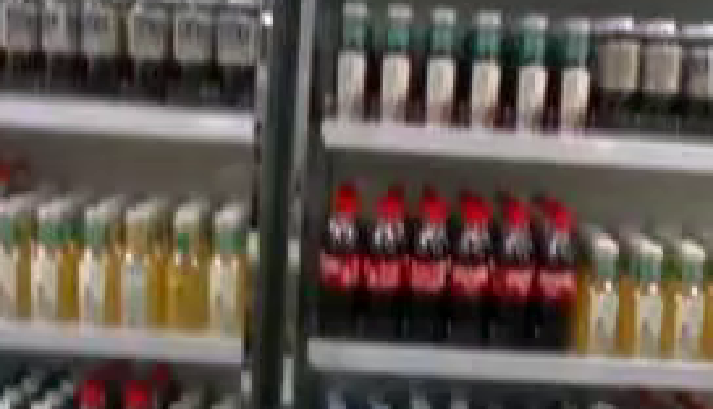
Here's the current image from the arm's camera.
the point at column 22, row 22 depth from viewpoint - 1.42 m.
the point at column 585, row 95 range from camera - 1.36 m.
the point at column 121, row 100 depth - 1.43 m.
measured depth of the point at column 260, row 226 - 1.31 m.
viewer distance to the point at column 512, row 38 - 1.39 m.
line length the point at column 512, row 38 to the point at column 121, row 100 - 0.64 m.
